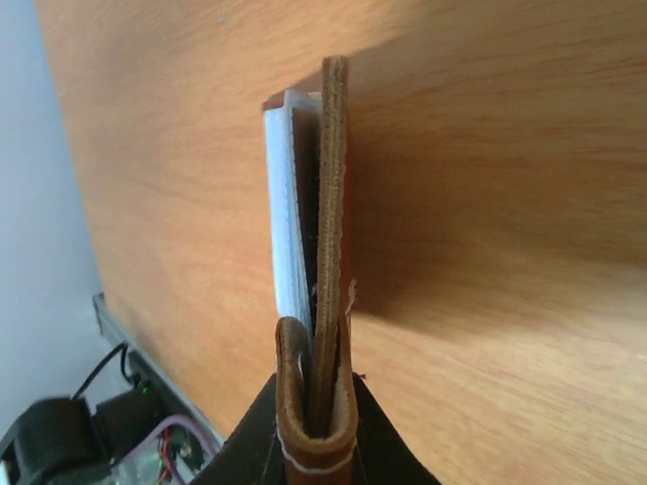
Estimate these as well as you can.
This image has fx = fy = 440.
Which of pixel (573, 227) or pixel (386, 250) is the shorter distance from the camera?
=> pixel (573, 227)
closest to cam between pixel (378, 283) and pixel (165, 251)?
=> pixel (378, 283)
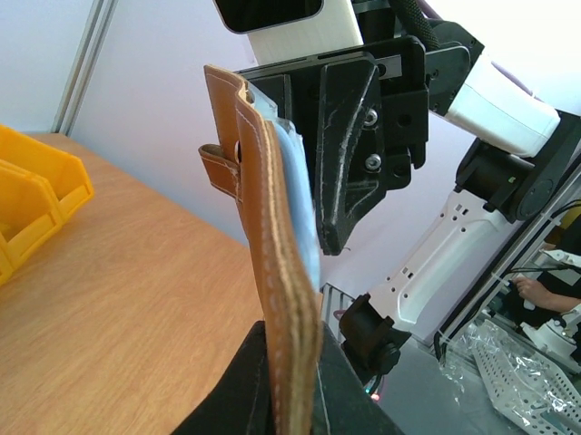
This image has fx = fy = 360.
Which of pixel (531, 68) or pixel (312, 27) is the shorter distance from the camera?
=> pixel (312, 27)
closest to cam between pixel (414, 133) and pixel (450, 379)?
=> pixel (414, 133)
